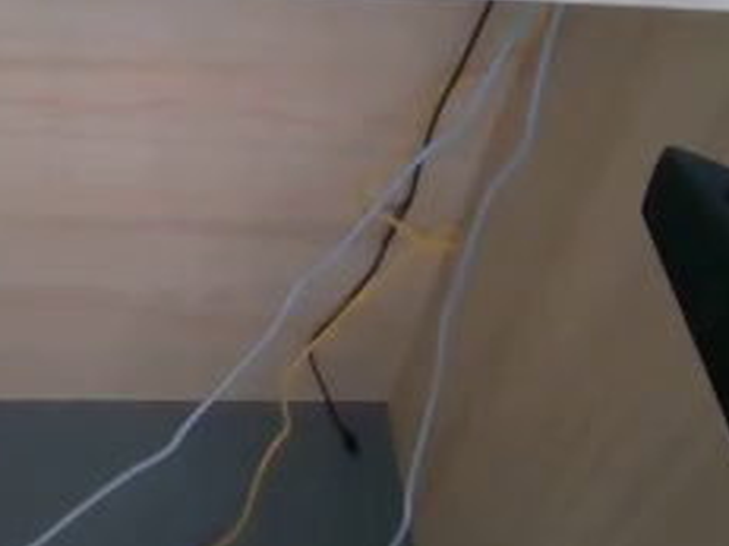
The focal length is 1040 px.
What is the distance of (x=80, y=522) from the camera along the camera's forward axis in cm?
114.5

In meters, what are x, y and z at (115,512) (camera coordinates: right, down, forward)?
(-0.284, 0.273, 1.159)

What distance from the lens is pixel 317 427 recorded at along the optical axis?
50.21 inches

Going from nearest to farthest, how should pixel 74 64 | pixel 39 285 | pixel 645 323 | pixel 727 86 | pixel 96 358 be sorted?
1. pixel 727 86
2. pixel 645 323
3. pixel 74 64
4. pixel 39 285
5. pixel 96 358

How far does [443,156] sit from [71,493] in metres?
0.56

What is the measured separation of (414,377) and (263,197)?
312mm

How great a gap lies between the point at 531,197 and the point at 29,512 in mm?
648

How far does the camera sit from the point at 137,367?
1209 millimetres

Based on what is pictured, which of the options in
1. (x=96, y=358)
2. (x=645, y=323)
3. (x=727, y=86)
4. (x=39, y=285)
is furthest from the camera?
(x=96, y=358)

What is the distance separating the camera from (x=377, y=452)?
127.9 centimetres

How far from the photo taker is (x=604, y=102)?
815mm

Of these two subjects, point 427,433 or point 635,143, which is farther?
point 427,433

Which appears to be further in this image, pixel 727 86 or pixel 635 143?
pixel 635 143

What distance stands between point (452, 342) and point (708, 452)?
0.43 metres

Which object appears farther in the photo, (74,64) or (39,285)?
(39,285)

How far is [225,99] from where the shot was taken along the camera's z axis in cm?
92.6

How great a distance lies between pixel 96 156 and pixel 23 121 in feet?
0.26

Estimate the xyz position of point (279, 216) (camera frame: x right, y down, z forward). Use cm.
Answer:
(-9.0, -5.6, 105.2)

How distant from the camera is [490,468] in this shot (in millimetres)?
1018

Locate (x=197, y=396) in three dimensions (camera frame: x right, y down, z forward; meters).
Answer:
(-0.208, 0.152, 1.269)

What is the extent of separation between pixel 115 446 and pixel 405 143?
1.660ft

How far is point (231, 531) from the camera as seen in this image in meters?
1.18

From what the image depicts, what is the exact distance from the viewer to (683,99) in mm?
720
